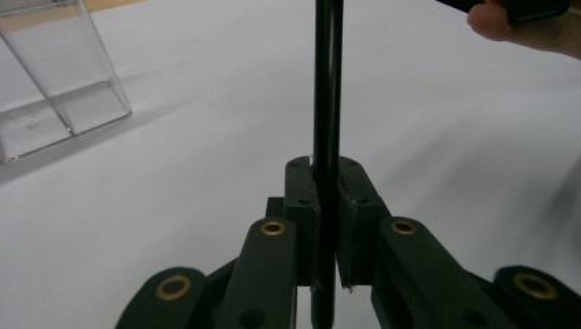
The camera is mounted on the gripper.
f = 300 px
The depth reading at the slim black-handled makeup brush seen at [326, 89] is 7.2 centimeters.
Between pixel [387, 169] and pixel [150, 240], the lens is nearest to pixel [150, 240].
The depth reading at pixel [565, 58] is 32.2 centimeters.
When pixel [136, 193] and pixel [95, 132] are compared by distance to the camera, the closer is pixel [136, 193].
